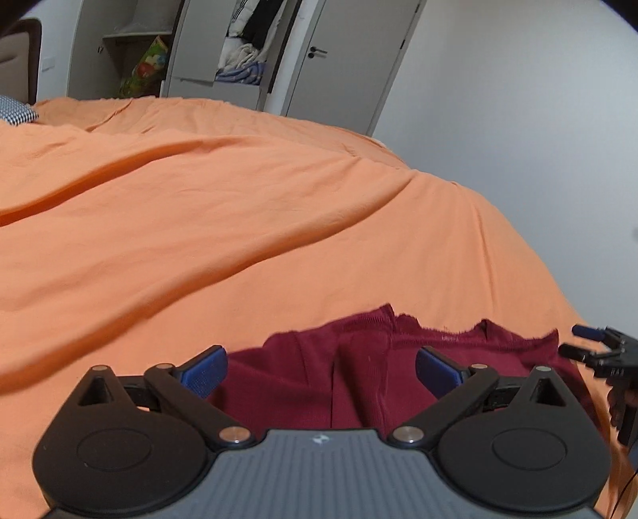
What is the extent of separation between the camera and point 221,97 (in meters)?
2.132

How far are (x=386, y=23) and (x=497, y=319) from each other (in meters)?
2.825

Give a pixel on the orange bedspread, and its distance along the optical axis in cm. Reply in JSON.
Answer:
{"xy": [199, 220], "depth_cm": 29.6}

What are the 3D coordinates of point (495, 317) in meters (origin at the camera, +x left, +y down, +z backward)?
(-0.233, 0.057, -0.354)

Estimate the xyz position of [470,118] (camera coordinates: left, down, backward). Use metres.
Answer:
(-1.160, -1.236, -1.903)

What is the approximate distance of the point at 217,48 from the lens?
181.6cm

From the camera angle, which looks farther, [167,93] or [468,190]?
[167,93]

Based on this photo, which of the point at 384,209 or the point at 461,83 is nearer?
the point at 384,209

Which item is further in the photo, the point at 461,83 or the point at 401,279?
the point at 461,83

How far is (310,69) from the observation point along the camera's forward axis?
84.85 inches

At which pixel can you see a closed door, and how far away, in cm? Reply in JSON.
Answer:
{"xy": [359, 60], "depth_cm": 215.8}

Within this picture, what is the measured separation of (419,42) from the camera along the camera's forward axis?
2060mm

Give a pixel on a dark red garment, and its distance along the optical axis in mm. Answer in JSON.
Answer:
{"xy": [359, 371], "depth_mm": 194}

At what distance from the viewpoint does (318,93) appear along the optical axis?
2.333 m

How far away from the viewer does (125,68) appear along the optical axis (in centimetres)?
200.9

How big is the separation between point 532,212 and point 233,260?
1.837 metres

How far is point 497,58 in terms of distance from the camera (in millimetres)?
1523

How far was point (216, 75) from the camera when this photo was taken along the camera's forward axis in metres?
1.990

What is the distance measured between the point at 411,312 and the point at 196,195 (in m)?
0.285

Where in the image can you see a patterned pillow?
[18,110]

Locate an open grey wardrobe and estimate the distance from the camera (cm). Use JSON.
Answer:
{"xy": [247, 52], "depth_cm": 195.1}

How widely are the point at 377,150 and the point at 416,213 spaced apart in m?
0.902
